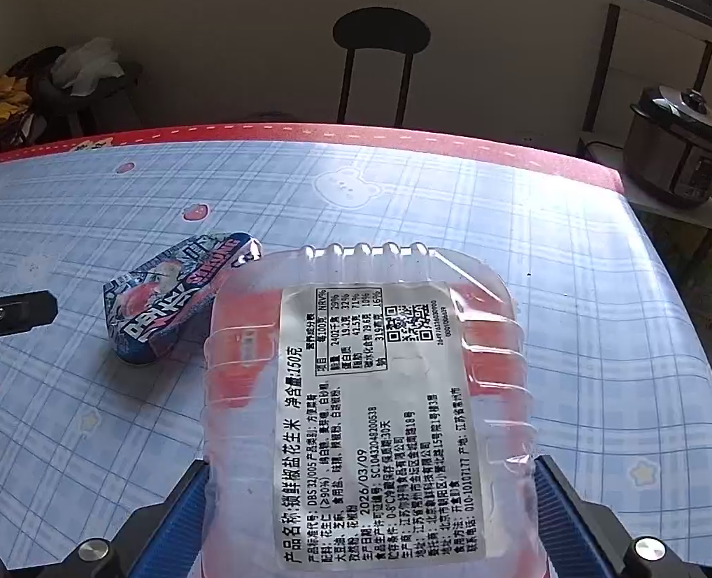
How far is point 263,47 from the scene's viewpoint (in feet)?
3.618

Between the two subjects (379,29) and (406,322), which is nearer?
(406,322)

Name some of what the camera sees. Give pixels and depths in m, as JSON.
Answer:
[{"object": "tray", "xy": [372, 425], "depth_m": 0.102}]

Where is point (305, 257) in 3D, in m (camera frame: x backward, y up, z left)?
(-0.135, 0.010, 0.016)

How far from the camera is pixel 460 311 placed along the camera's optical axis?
0.399 ft

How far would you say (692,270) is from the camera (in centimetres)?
100.0

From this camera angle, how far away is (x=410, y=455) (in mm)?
97

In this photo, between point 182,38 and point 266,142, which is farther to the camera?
point 182,38

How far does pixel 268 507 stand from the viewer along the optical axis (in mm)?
92

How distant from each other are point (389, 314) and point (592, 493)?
16.1 cm

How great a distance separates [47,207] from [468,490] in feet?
1.827

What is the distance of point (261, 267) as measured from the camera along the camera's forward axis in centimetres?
13.3

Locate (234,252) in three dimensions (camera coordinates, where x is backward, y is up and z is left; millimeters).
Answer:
(-294, 27, 85)

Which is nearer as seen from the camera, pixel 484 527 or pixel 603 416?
pixel 484 527

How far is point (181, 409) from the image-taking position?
0.236 metres

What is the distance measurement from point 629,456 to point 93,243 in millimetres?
461

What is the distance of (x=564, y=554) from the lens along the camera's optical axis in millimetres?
76
